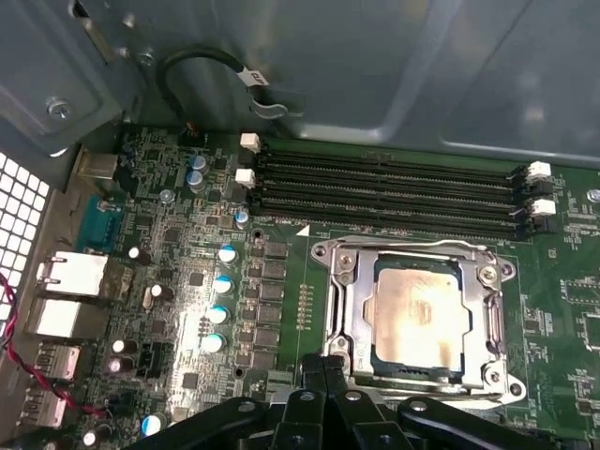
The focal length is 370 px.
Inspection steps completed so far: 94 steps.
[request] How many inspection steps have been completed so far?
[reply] So far, 94 inspection steps have been completed.
[request] Is the spot at pixel [320, 77] or is the spot at pixel [153, 174] the farther one from the camera?
[reply] The spot at pixel [153, 174].
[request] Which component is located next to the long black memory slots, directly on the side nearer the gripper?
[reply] The processor socket with its metal frame is next to the memory slots.
[request] How distant is the green board at [178, 281] from the spot at pixel [445, 26], in inches?
[reply] 6.1 in.
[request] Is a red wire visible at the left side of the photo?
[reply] Yes, a red wire is visible at the left side.
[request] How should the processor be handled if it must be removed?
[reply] Hold it by its edges only.
